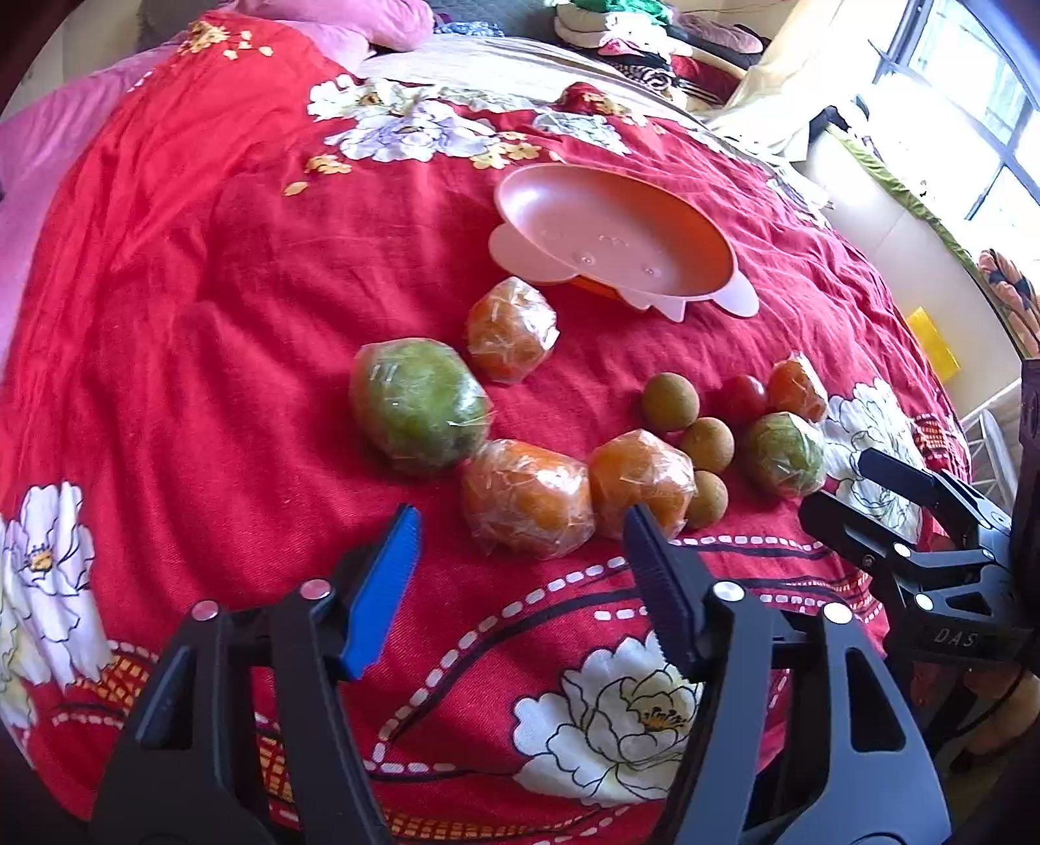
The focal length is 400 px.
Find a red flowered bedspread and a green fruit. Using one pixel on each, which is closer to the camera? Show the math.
Red flowered bedspread: at (265, 215), depth ≈ 18.9 cm
Green fruit: at (416, 400), depth ≈ 12.3 cm
Compare the depths: 12.3 < 18.9
Closer to the camera: green fruit
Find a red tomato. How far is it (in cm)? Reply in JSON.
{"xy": [738, 403], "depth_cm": 18.1}
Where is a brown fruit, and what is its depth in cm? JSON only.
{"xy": [709, 444], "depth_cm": 16.1}
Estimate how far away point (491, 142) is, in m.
0.28
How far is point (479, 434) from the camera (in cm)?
13.7
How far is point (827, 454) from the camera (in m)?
0.18
